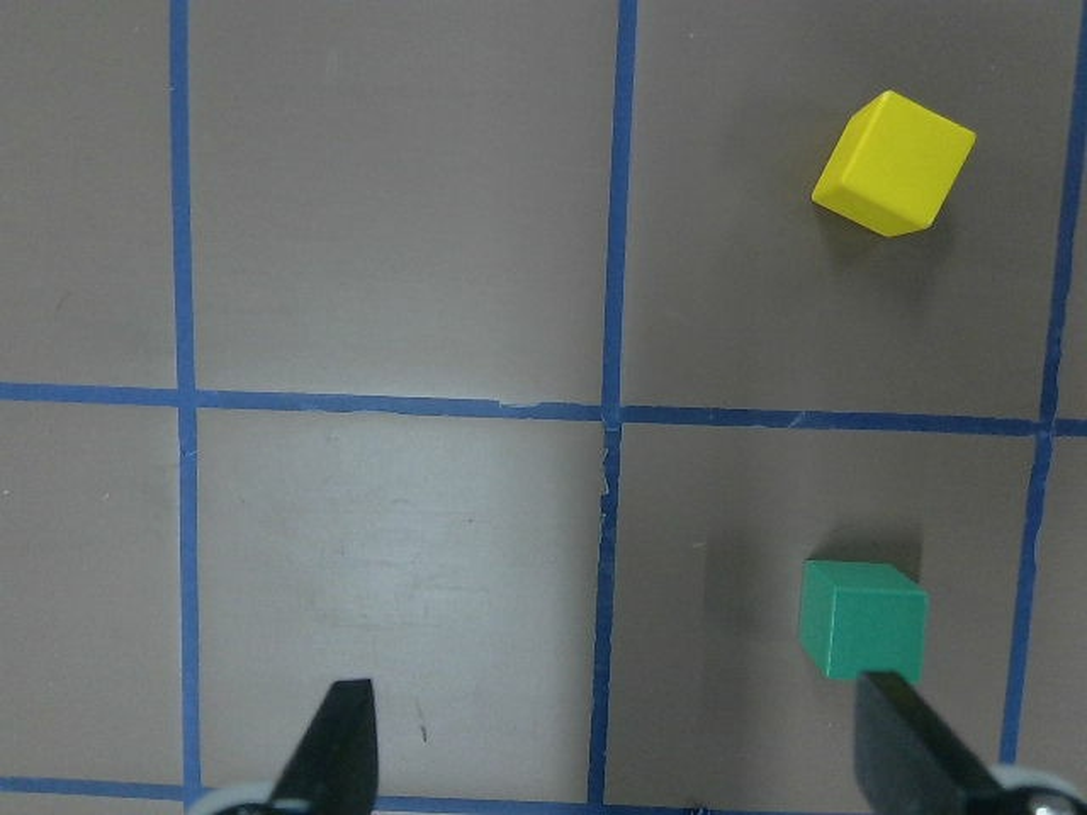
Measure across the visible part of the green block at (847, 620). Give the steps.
Real size ≈ 6.4 cm
Edge pixels: (800, 618), (924, 624)
Size in pixels = sqrt((924 - 800)^2 + (624 - 618)^2) = 124 px
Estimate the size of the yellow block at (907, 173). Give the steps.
Real size ≈ 6.1 cm
Edge pixels: (839, 139), (947, 193)
Size in pixels = sqrt((947 - 839)^2 + (193 - 139)^2) = 121 px
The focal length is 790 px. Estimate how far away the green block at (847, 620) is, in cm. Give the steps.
Distance from the camera = focal length * real size / size in pixels = 790 * 6.4 / 124 = 40.8 cm
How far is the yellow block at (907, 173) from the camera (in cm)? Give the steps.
Distance from the camera = focal length * real size / size in pixels = 790 * 6.1 / 121 = 39.8 cm
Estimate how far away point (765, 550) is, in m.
0.449
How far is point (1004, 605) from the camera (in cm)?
45.1
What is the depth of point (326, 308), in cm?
43.7
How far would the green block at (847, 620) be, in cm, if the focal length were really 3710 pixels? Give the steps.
Distance from the camera = focal length * real size / size in pixels = 3710 * 6.4 / 124 = 191.5 cm
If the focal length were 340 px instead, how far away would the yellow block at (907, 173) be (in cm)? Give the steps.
Distance from the camera = focal length * real size / size in pixels = 340 * 6.1 / 121 = 17.1 cm
